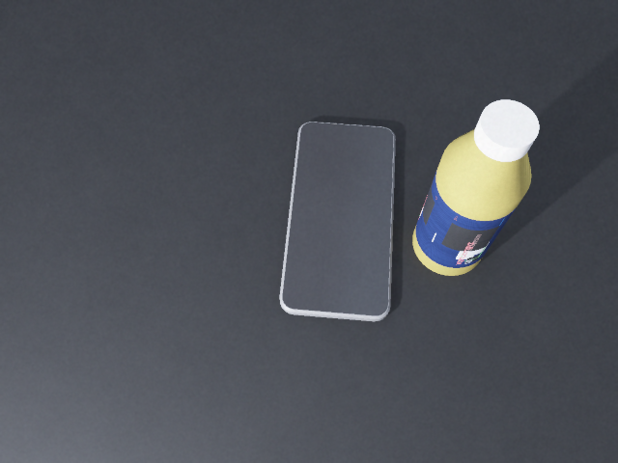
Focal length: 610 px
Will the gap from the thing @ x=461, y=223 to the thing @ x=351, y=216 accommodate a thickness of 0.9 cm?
yes
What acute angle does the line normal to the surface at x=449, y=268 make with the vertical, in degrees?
90
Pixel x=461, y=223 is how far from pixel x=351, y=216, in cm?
10.2
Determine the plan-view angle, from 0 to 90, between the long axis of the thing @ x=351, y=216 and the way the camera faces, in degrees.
4
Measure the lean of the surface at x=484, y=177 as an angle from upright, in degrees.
24
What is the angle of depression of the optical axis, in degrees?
65
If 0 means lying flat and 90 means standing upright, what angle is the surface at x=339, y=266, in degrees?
0
